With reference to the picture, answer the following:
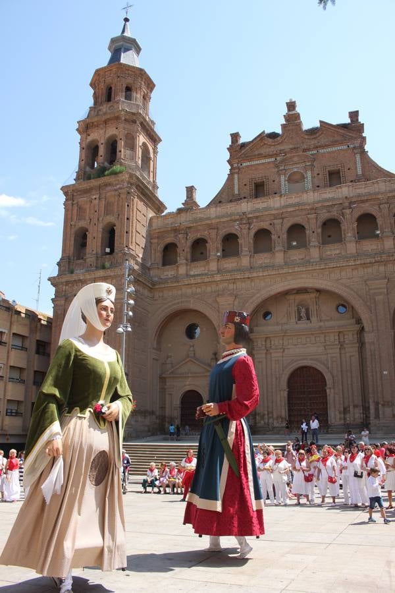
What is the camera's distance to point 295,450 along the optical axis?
1833 cm

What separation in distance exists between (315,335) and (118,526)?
23.1 meters

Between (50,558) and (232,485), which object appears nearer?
(50,558)

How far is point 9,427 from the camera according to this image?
27.1 metres

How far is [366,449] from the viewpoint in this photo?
34.5 ft

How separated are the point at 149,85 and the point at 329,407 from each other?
2238 centimetres

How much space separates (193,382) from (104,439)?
941 inches

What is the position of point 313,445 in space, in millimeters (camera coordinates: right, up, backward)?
(3301, -4236, -14609)

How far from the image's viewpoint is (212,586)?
3.85 metres

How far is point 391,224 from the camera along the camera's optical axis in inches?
1000

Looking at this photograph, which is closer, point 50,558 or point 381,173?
point 50,558

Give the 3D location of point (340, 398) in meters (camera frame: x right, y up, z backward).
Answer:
(6.93, -4.95, -24.89)

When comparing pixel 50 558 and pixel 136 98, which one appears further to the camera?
pixel 136 98

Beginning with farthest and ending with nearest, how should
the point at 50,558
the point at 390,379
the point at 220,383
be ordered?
the point at 390,379 → the point at 220,383 → the point at 50,558

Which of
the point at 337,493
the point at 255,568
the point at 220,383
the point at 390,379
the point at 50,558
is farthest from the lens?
the point at 390,379

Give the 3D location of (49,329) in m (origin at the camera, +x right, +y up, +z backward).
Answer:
(-8.99, -2.02, -31.27)

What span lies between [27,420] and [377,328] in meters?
18.7

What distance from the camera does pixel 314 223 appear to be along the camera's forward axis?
26.7 meters

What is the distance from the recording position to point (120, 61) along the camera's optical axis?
31.6 m

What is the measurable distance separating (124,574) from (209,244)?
24909 millimetres

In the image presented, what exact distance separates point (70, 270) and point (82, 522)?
83.3 ft

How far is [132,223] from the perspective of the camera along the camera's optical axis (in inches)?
1105

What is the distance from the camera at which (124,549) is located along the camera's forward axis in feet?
13.4
